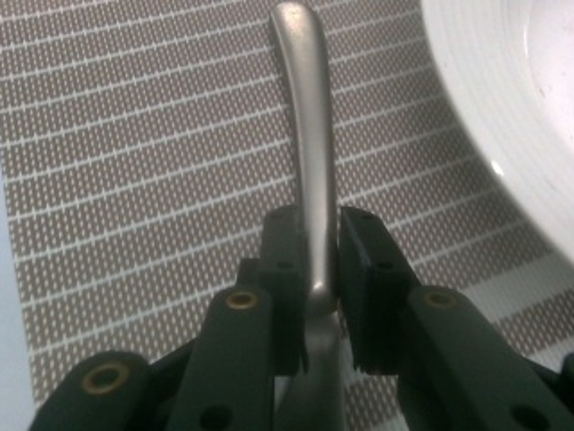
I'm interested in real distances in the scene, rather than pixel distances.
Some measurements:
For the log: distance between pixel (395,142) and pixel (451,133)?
20 millimeters.
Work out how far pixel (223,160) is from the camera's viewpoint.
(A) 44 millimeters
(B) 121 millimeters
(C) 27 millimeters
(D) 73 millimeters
B
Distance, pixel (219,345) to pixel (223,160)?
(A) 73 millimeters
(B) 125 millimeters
A
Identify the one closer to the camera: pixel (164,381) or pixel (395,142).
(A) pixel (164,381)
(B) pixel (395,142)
A
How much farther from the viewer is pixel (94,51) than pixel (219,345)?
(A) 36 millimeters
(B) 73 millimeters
B
